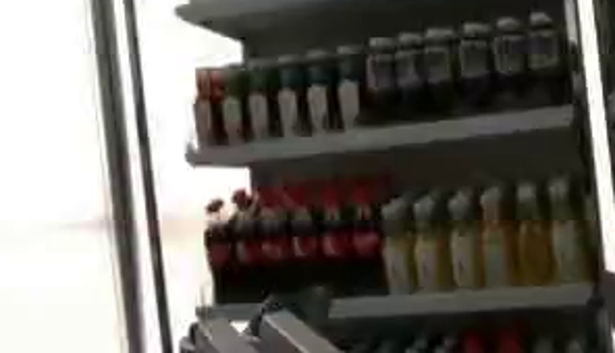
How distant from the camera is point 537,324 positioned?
150.9 centimetres

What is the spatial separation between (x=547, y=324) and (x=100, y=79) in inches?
67.29

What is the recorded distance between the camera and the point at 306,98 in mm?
1590

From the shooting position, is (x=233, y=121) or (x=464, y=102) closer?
(x=464, y=102)

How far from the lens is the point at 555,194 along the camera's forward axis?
4.393ft

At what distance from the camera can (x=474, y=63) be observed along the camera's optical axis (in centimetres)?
141.9

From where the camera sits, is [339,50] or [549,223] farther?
[339,50]

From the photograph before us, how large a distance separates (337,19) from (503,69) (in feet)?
1.770

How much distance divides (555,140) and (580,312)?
436 millimetres

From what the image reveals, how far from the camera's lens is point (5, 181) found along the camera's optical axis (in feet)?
9.055

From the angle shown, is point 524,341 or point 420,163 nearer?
point 524,341

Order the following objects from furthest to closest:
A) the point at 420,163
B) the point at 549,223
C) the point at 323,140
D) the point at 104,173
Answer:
the point at 104,173, the point at 420,163, the point at 323,140, the point at 549,223

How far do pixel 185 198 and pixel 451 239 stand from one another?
1.206 meters

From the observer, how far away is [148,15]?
2.432 meters

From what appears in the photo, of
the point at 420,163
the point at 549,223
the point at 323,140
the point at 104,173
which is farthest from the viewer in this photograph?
the point at 104,173

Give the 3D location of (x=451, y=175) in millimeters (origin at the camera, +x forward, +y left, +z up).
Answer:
(1754, -374, 2)

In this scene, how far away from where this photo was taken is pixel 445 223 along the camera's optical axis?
1.458 meters

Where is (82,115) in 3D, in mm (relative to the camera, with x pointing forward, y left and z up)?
(2601, 764, 217)

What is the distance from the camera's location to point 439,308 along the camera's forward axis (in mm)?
1418

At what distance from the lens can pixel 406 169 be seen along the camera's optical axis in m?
1.785

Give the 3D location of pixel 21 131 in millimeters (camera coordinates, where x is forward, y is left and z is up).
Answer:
(2716, 997, 164)

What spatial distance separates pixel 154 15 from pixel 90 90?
0.372 meters

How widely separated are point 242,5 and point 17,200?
147.4cm
